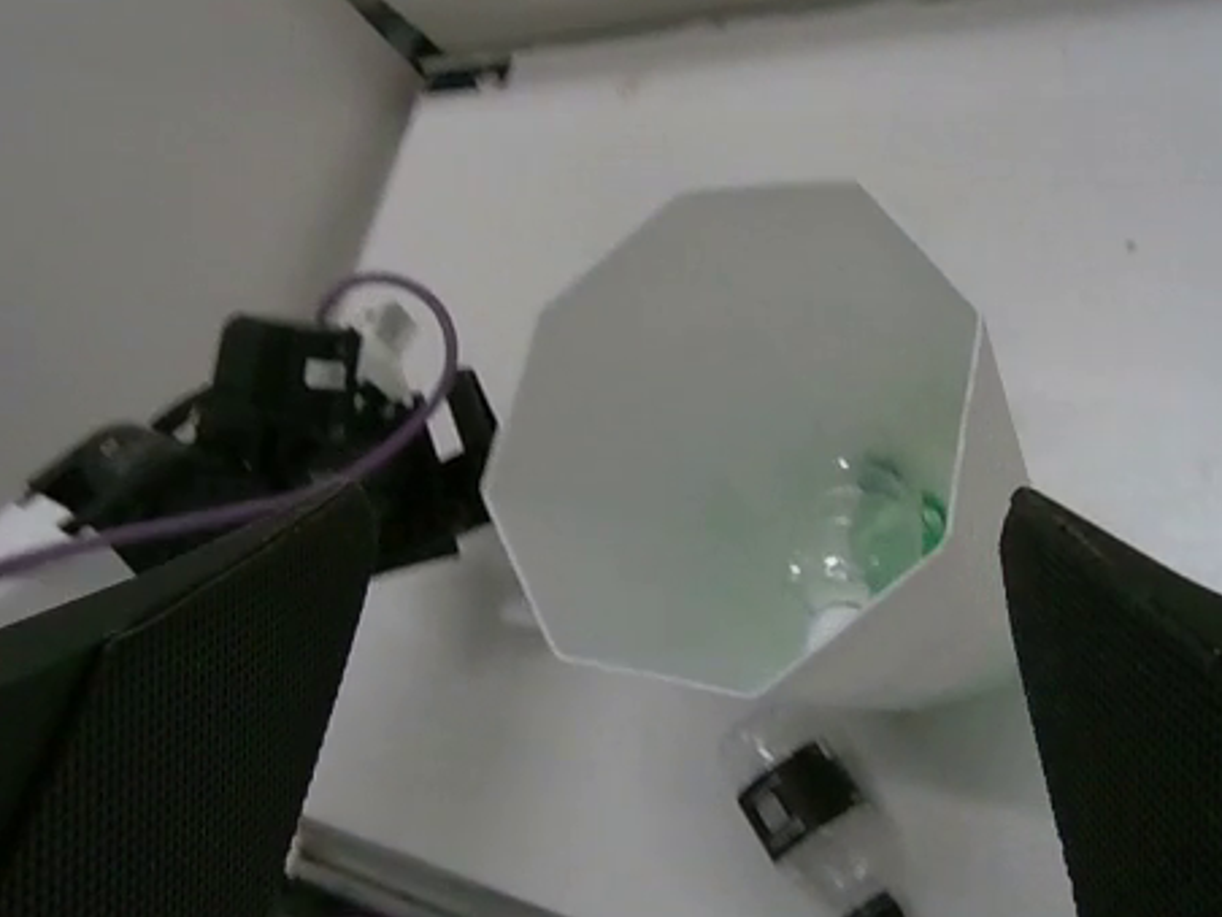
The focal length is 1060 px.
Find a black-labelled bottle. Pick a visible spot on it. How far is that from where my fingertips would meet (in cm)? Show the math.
Where the fingertips would meet: pixel (683, 505), depth ≈ 14.9 cm
Black-labelled bottle: pixel (820, 829), depth ≈ 57.4 cm
Forward = object depth - fingertip depth = 57.4 - 14.9 = 42.5 cm
Right of the fingertips ≈ 5.7 cm
Down from the fingertips ≈ 22.4 cm
Straight-line distance = √(forward² + right² + down²) = √(42.5² + 5.7² + 22.4²) = 48.4 cm
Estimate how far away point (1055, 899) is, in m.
0.55
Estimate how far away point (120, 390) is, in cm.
87.4
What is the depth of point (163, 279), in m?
0.90
